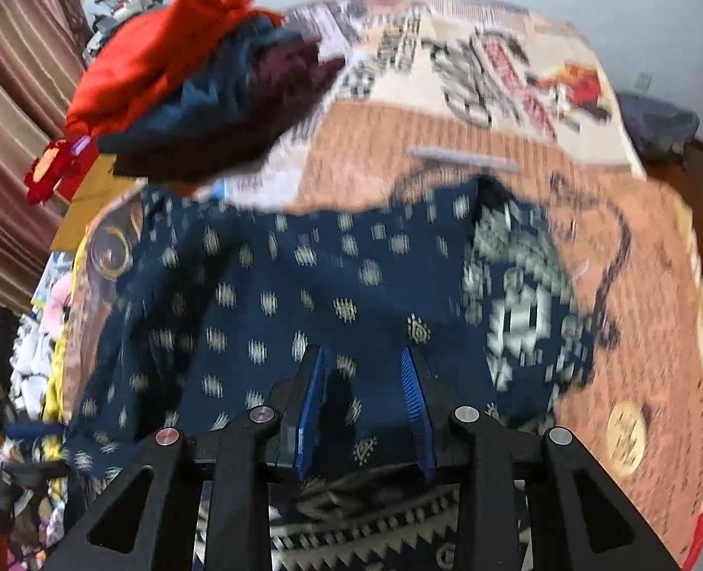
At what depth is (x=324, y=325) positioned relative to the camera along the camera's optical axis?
152 mm

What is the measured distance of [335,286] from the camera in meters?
0.162

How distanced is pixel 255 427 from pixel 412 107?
0.334m

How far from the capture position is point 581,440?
0.349 ft

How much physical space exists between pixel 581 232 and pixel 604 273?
0.175ft

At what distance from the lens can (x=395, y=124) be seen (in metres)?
0.291

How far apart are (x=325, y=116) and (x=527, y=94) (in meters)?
0.300

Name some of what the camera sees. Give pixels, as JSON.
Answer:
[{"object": "bed", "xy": [648, 267]}]

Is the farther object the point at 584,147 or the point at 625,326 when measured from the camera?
the point at 584,147

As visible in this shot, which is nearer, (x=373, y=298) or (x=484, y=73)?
(x=373, y=298)

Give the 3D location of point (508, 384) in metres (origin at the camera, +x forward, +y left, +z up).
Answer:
(0.117, -0.066, -0.043)

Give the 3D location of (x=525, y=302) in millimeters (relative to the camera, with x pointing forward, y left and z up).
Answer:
(137, -85, -9)

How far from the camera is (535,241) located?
6.45 inches

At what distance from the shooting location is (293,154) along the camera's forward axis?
0.982ft

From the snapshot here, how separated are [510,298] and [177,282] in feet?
0.598

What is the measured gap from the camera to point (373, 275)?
0.171 m

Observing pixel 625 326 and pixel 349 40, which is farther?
pixel 349 40

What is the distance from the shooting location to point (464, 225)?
7.60 inches
